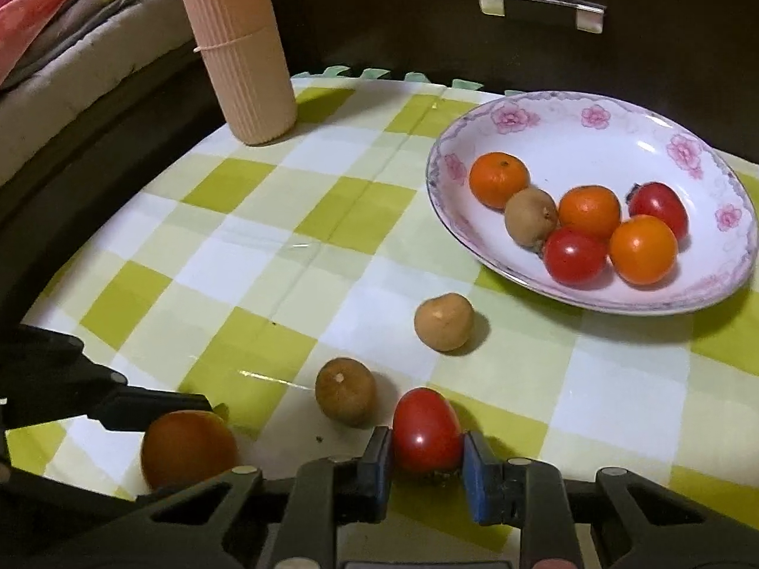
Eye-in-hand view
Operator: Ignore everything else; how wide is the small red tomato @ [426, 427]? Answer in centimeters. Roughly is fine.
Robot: 2 cm
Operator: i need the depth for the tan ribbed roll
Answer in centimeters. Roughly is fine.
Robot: 21 cm
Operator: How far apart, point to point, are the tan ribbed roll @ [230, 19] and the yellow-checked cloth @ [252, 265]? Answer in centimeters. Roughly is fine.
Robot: 17 cm
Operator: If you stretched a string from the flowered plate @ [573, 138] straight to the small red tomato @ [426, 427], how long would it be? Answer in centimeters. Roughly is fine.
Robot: 22 cm
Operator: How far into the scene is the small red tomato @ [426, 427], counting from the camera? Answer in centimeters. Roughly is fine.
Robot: 14 cm
